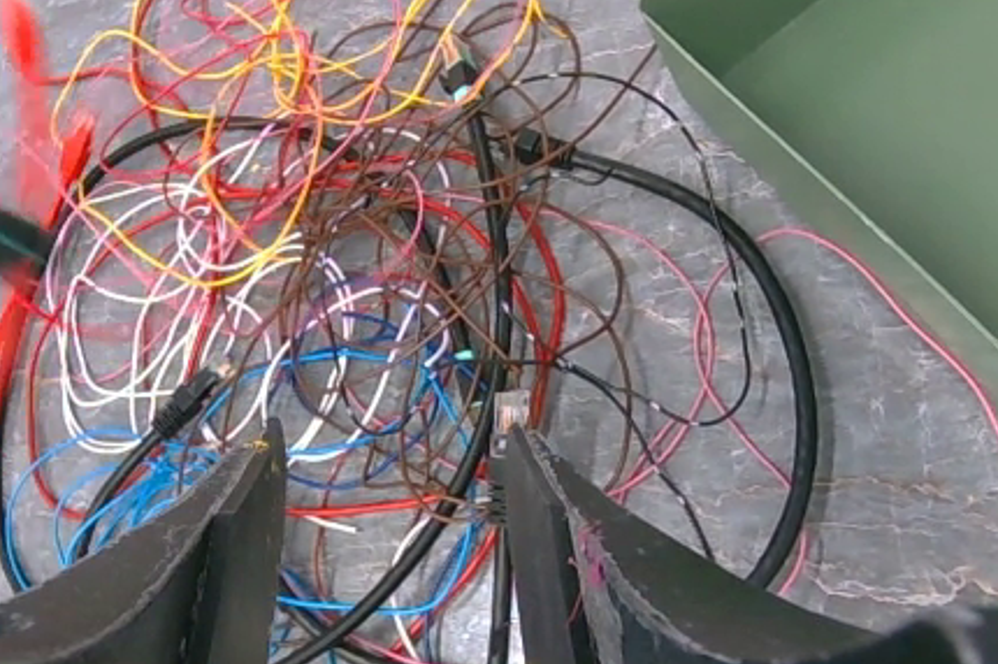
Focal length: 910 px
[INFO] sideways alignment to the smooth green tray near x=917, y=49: Right 173 mm.
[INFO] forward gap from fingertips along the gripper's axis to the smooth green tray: 182 mm.
